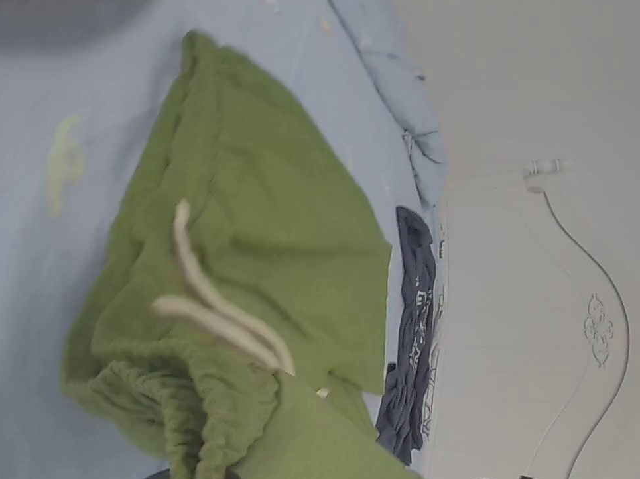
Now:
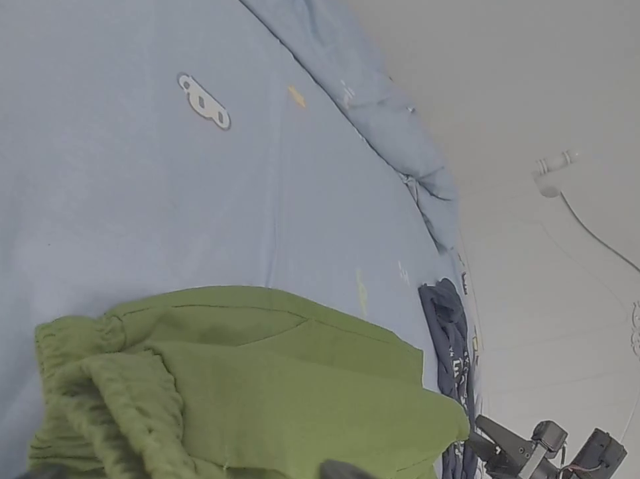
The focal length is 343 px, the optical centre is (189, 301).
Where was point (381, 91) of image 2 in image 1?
[394, 48]
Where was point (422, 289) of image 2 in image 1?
[399, 208]
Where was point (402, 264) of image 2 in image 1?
[386, 179]
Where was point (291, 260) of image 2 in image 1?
[304, 101]
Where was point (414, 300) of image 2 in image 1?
[391, 214]
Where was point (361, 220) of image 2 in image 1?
[357, 123]
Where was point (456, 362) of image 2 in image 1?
[420, 292]
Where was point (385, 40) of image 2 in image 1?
[415, 26]
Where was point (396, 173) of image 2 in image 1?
[395, 123]
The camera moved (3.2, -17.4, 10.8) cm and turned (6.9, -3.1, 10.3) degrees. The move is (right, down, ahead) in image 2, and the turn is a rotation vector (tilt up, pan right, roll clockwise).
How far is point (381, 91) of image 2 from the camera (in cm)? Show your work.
In image 1: (394, 48)
Lens distortion: too large to triangulate
Depth ≈ 50.0 cm
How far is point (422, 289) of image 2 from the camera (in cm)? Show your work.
In image 1: (399, 208)
Lens distortion: too large to triangulate
Depth ≈ 51.8 cm
